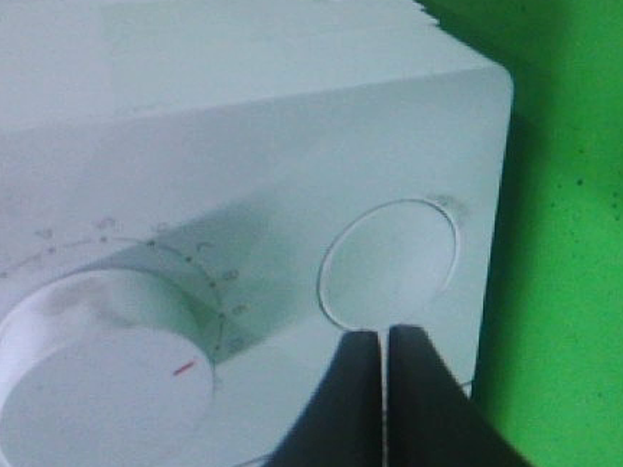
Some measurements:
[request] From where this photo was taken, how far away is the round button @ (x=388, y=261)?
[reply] About 15.5 centimetres.
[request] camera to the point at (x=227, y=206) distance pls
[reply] Roughly 13.5 centimetres.
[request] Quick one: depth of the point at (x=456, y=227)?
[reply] Around 15.6 centimetres.
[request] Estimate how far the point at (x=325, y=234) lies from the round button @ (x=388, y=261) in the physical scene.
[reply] roughly 1.8 centimetres
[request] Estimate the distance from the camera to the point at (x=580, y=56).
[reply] Roughly 14.8 centimetres.
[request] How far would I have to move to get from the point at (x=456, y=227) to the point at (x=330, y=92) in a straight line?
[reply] My estimate is 4.2 centimetres.
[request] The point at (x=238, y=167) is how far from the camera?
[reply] That's 13.2 centimetres.
